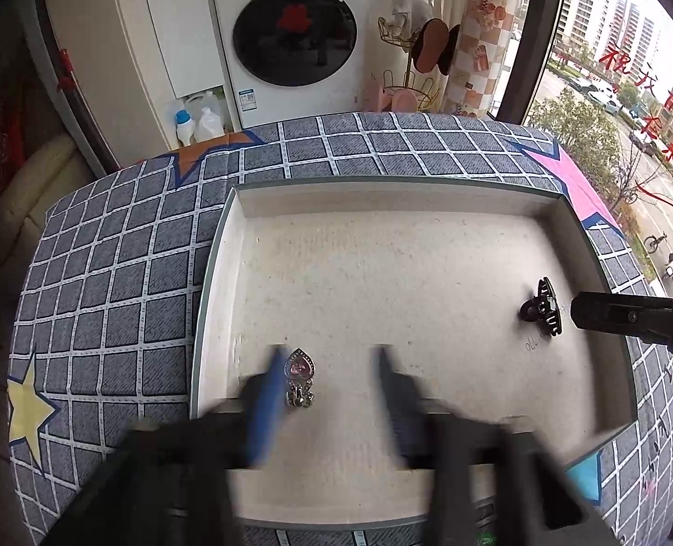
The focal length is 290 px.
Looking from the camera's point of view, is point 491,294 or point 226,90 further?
point 226,90

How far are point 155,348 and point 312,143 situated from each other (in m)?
0.235

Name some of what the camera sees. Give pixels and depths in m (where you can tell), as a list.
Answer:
- white front-loading washing machine [291, 33]
- window [627, 56]
- pink heart-shaped stone [298, 378]: 0.152 m

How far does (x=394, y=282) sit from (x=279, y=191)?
0.104 meters

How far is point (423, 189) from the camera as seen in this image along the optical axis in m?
0.204

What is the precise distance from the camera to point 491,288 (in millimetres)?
185

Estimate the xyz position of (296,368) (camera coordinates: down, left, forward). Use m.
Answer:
(0.054, 0.022, 0.155)

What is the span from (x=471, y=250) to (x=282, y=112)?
4.104ft

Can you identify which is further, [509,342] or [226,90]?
[226,90]

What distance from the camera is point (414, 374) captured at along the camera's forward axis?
0.156 m

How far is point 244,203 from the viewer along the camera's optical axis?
204 mm

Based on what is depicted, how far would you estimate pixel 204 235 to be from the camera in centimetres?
21.4

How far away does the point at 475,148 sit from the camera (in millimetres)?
278

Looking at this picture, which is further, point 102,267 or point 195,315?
point 102,267

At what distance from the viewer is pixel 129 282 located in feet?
0.632

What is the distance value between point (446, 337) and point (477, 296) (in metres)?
0.040

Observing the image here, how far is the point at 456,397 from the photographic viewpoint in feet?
0.485

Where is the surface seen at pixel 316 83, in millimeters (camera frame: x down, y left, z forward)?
(-832, 83, 1053)
